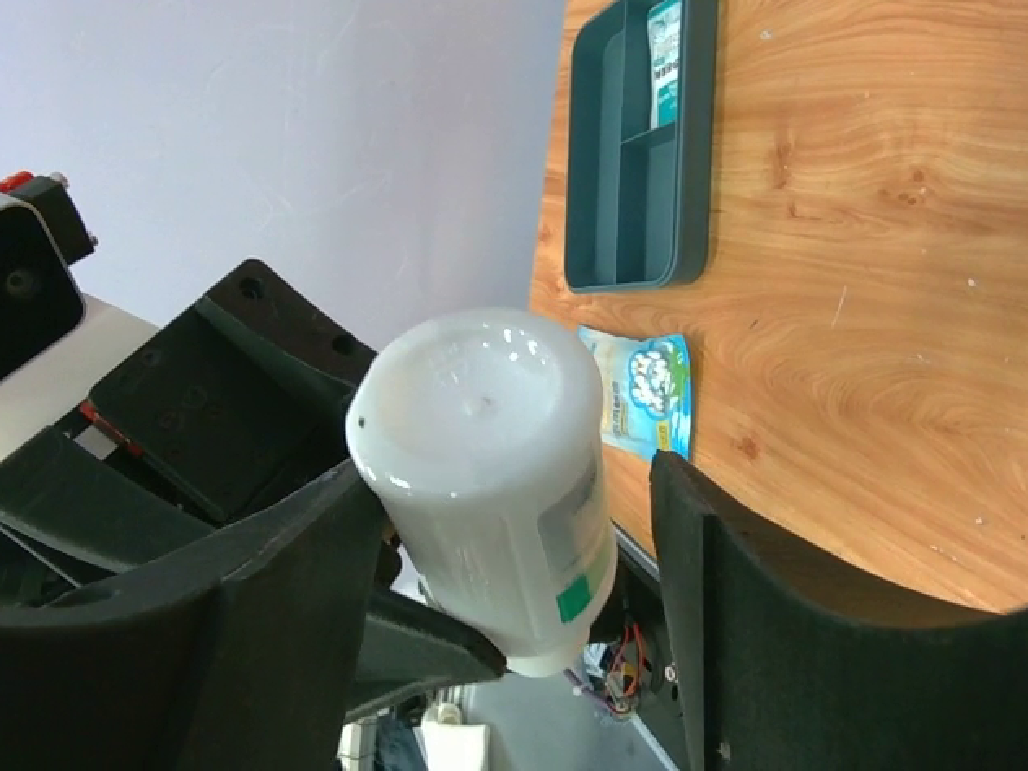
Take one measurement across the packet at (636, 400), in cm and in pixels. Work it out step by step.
True size ≈ 8.6 cm
Endpoints: (634, 340), (639, 455)
Size in pixels = √((639 - 634)² + (455 - 340)²) = 115 px
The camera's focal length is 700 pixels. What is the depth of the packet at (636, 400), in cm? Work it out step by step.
Distance from the camera = focal length · true size / size in pixels = 700 · 8.6 / 115 = 52.3 cm
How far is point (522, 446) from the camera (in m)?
0.111
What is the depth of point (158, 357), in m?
0.191
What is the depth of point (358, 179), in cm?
65.5
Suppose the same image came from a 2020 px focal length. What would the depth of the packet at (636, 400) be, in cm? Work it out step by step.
Distance from the camera = focal length · true size / size in pixels = 2020 · 8.6 / 115 = 151.1 cm
